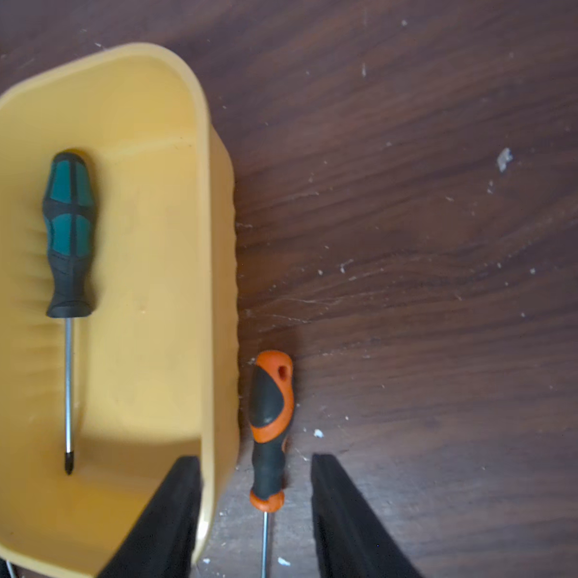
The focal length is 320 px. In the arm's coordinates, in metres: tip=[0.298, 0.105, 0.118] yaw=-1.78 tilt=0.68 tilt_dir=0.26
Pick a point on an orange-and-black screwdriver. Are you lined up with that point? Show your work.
Orange-and-black screwdriver: pixel (269, 415)
Where the gripper would land, going straight down: (302, 407)
Gap right in the picture: about -0.012 m
Gap up in the picture: about 0.000 m
Picture right, in the arm's axes = (cos(yaw), sin(yaw)) = (cos(-1.78), sin(-1.78)) = (-0.208, -0.978)
Picture up, in the arm's axes = (-sin(yaw), cos(yaw)) = (0.978, -0.208)
Move = gap right * picture right + gap up * picture up = -0.012 * (-0.208, -0.978) + 0.000 * (0.978, -0.208) = (0.002, 0.012) m
Target = tip + move = (0.298, 0.105) + (0.002, 0.012) = (0.300, 0.117) m
Length of the move = sqrt(0.002^2 + 0.012^2) = 0.012 m
Lined up (within 0.02 m)? 0.012 < 0.02, so yes
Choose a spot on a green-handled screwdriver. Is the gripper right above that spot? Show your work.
Green-handled screwdriver: pixel (67, 235)
Where the gripper would land, going straight down: (302, 407)
Gap right in the picture: about -0.151 m
Gap up in the picture: about 0.101 m
Picture right, in the arm's axes = (cos(yaw), sin(yaw)) = (cos(-1.78), sin(-1.78)) = (-0.208, -0.978)
Picture up, in the arm's axes = (-sin(yaw), cos(yaw)) = (0.978, -0.208)
Move = gap right * picture right + gap up * picture up = -0.151 * (-0.208, -0.978) + 0.101 * (0.978, -0.208) = (0.130, 0.127) m
Target = tip + move = (0.298, 0.105) + (0.130, 0.127) = (0.428, 0.232) m
Length of the move = sqrt(0.130^2 + 0.127^2) = 0.182 m
Lined up (within 0.02 m)? 0.182 >= 0.02, so no
